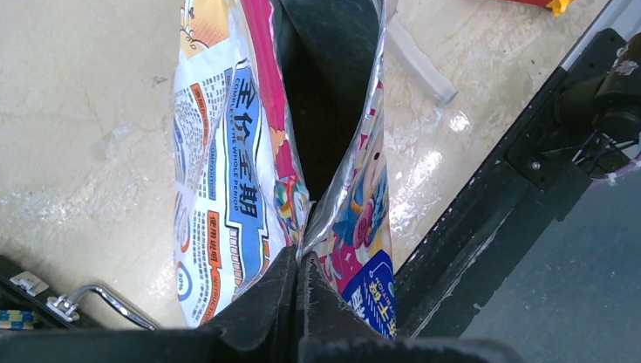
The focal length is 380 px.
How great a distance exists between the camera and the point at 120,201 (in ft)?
1.337

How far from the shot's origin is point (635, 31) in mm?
459

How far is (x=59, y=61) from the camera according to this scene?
0.395 meters

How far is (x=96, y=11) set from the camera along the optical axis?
397 millimetres

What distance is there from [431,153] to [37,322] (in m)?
0.462

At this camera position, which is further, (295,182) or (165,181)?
(165,181)

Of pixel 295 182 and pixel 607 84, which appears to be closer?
pixel 295 182

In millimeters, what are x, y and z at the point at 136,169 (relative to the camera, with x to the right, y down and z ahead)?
(-201, -13, 408)

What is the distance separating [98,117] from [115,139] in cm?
2.9

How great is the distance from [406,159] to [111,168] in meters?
0.331

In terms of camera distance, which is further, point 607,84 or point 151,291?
point 151,291

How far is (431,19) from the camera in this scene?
1.429ft

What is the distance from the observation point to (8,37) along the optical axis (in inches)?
15.32

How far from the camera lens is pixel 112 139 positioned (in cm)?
40.4

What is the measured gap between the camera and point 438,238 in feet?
1.463

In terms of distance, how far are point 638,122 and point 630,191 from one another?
0.182m

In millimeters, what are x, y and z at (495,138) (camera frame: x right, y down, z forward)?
(211, -52, 451)
